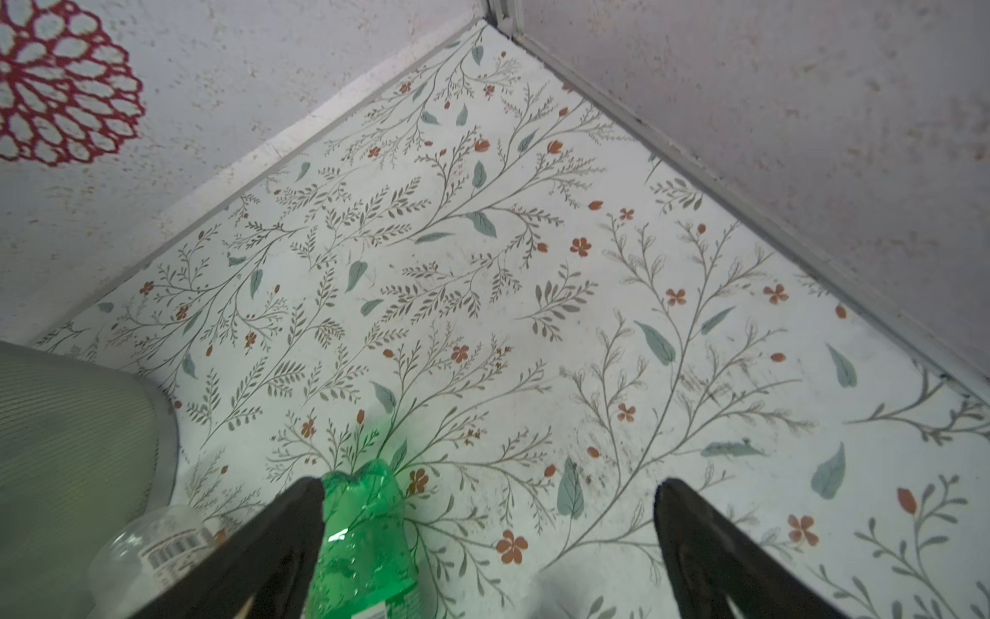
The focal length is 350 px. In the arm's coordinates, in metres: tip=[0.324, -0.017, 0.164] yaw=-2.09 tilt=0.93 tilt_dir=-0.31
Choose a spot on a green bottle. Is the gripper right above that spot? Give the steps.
Green bottle: pixel (362, 585)
Where the gripper would land: (552, 483)
Error right in the image ~ -0.102 m
Error up in the image ~ -0.046 m
Image right, in the arm's axes = (cos(yaw), sin(yaw)) = (cos(-2.09), sin(-2.09)) = (-0.496, -0.868)
Image up, in the arm's axes = (-sin(yaw), cos(yaw)) = (0.868, -0.496)
Move = error right * image right + error up * image up = -0.102 * (-0.496, -0.868) + (-0.046) * (0.868, -0.496) = (0.011, 0.111) m
Goal = tip + move = (0.324, -0.017) + (0.011, 0.111) = (0.335, 0.094) m
Length of the move = sqrt(0.011**2 + 0.111**2) = 0.112 m
Lined up (within 0.02 m)? 0.112 >= 0.02, so no
